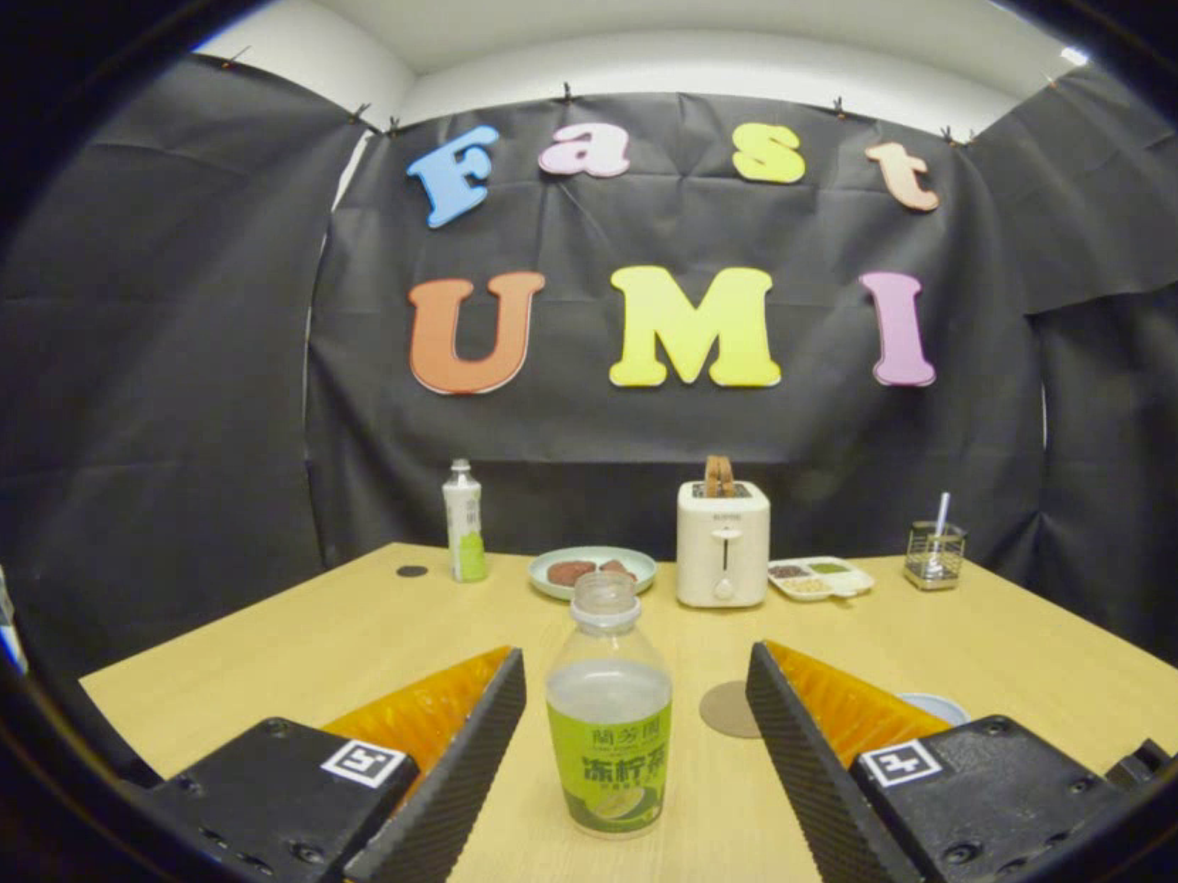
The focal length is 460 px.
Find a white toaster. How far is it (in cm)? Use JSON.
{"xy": [721, 544], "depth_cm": 59.5}
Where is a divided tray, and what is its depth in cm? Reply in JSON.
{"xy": [818, 577], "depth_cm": 67.2}
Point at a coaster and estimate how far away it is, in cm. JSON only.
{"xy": [730, 711], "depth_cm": 33.2}
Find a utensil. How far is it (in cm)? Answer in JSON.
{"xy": [936, 554], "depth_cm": 62.2}
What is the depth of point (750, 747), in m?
0.28
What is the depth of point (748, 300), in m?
0.92
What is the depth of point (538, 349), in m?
0.91
